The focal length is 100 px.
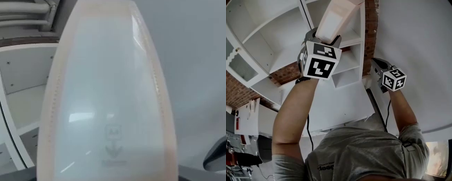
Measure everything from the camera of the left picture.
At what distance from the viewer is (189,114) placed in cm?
50.5

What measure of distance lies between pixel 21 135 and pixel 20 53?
1.040ft

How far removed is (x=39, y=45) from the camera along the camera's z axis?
1.174 feet

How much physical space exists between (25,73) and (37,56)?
4.04 inches

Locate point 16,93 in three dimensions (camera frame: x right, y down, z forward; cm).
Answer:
(-48.0, -0.4, 41.0)

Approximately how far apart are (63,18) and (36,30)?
328 millimetres

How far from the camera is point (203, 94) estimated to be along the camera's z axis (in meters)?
0.451

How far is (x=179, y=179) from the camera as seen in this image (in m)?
0.054

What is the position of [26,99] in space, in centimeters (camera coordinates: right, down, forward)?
(-42.8, 3.1, 42.5)

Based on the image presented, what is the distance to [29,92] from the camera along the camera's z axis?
453mm

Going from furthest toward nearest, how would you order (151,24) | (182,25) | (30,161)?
(151,24), (182,25), (30,161)

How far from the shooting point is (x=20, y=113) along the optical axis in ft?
1.230

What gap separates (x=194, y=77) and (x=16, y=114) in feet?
2.901

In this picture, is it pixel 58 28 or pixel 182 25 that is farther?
pixel 58 28

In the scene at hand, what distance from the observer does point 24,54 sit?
0.324m

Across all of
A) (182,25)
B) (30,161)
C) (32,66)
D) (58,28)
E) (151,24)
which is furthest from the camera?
(58,28)

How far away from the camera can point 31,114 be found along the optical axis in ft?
1.327

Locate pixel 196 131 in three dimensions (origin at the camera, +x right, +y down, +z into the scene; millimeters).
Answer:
(475, 211, 468)

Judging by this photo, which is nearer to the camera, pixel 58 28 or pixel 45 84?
pixel 45 84

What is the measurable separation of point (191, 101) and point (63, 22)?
118.0cm

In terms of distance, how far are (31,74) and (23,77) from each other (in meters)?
0.041

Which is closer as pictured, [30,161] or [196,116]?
[30,161]

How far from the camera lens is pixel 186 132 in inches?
19.89
